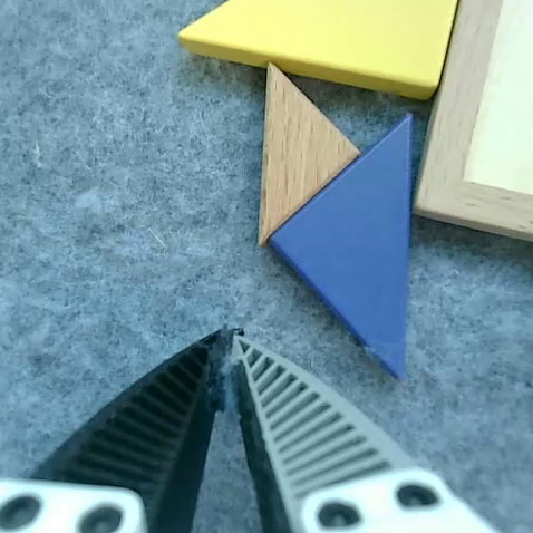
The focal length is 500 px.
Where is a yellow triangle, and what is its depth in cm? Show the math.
Pixel: (347, 36)
Edge pixels: (185, 48), (446, 48)
Size in the image = 446 - 185 = 261 px
Actual size ≈ 6.7 cm
Depth = focal length · actual size / size in the image = 500 · 6.7 / 261 = 12.8 cm
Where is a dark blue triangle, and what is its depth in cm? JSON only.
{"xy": [358, 236], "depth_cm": 12.4}
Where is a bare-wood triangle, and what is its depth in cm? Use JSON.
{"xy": [297, 148], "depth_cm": 12.7}
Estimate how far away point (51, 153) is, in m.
0.142
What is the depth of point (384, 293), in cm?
12.2
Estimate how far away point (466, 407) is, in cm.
12.7
